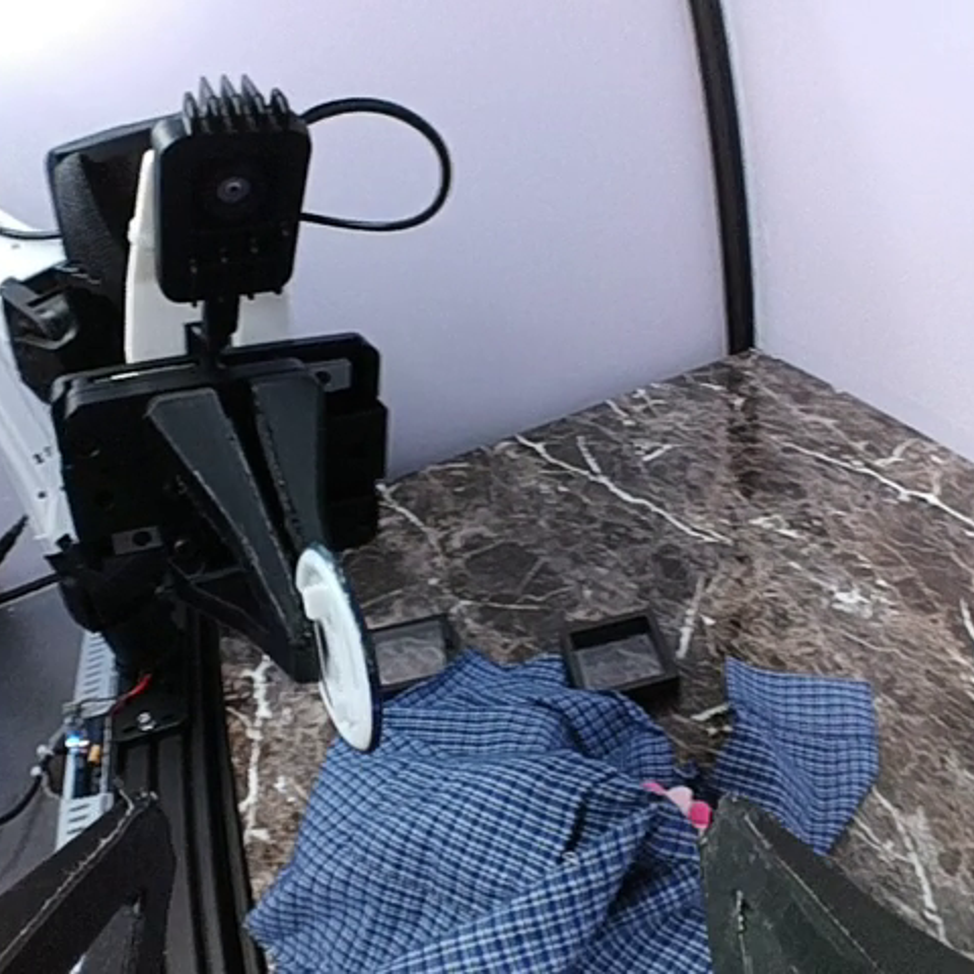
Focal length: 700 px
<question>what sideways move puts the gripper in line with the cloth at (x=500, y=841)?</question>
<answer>Right by 0.025 m</answer>
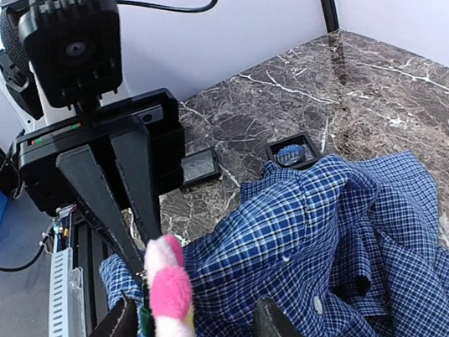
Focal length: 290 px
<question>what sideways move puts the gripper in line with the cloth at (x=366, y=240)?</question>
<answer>Right by 0.175 m</answer>
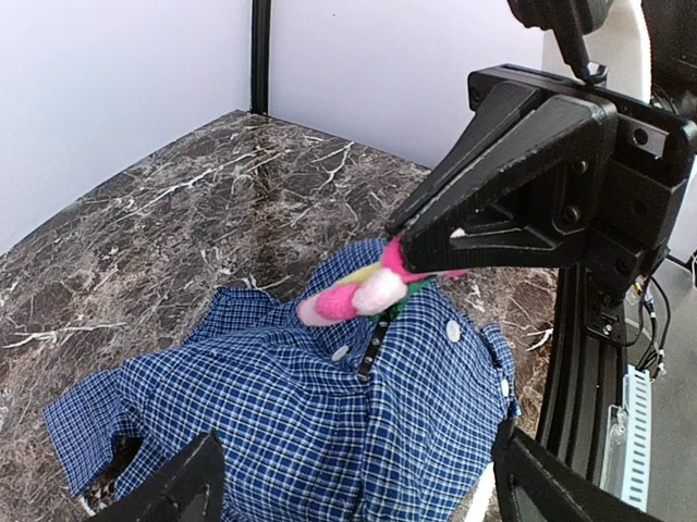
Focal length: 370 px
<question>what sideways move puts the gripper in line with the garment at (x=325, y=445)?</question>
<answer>Left by 0.011 m</answer>
